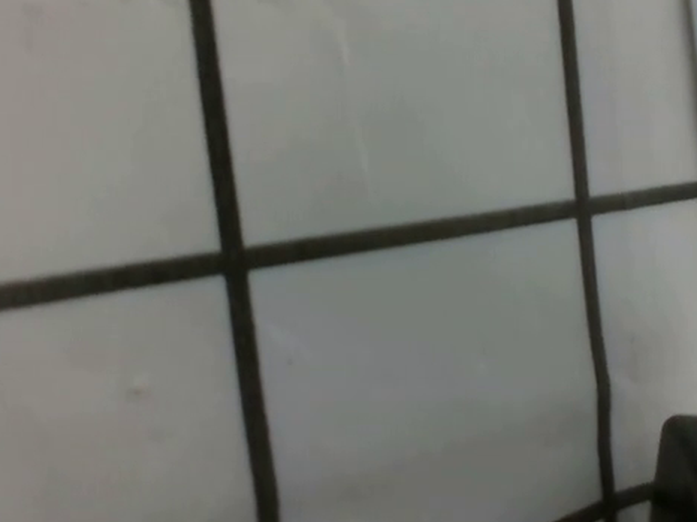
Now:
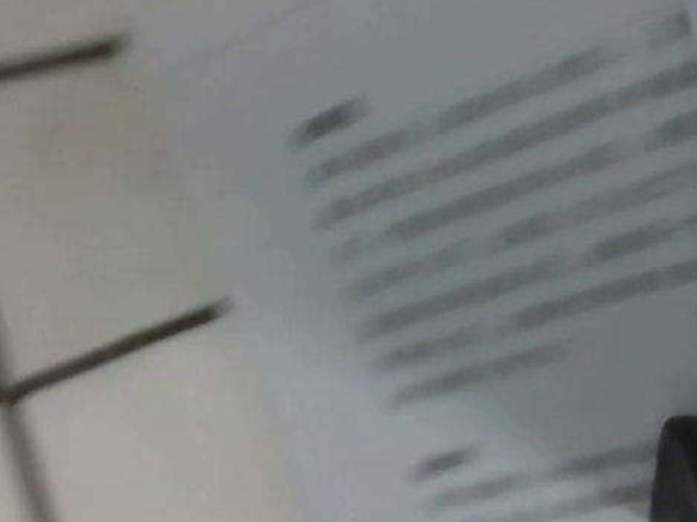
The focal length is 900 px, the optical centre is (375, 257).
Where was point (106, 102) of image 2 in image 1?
out of view
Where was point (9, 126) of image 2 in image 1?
out of view
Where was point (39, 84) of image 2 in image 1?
out of view
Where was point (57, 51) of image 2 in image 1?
out of view
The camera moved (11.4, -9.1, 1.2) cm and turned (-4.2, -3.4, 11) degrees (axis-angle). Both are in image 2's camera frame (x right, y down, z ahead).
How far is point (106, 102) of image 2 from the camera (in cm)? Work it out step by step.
Same point in image 1: out of view, so can't triangulate
Estimated depth ≈ 14.6 cm
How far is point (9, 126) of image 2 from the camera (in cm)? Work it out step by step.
Same point in image 1: out of view, so can't triangulate
Estimated depth ≈ 13.9 cm
